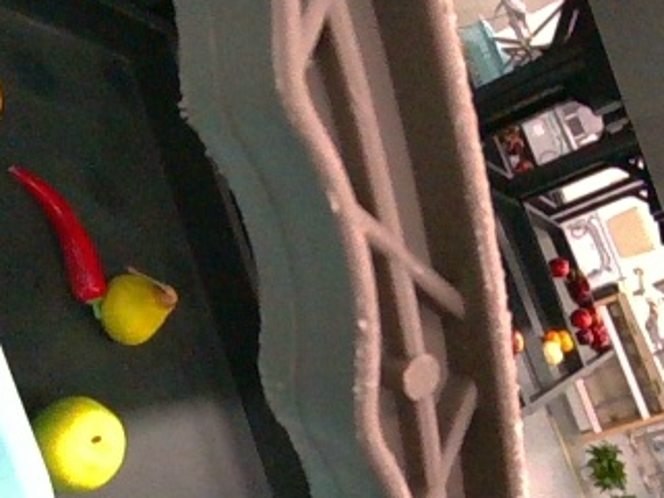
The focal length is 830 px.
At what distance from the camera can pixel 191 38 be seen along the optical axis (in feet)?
0.224

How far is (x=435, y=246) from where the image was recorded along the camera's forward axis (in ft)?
0.227

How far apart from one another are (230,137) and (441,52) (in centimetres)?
1.8

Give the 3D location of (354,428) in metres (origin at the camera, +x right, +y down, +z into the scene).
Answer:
(0.002, 0.014, 0.063)

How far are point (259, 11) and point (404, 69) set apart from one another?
0.042ft

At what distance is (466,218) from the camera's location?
6.8 cm

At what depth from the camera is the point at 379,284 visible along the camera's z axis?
0.219ft

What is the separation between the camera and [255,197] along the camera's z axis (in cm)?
6.7

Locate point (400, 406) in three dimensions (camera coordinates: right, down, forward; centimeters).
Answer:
(0.6, 1.3, 6.6)

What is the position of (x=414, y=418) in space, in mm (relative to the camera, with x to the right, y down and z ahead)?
(7, 14, 66)

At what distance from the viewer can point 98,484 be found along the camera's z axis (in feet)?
2.168

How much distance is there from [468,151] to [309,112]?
1.4 cm

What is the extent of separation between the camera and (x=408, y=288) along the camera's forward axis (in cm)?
6.7

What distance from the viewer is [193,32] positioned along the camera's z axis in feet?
0.223

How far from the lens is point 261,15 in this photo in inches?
2.50
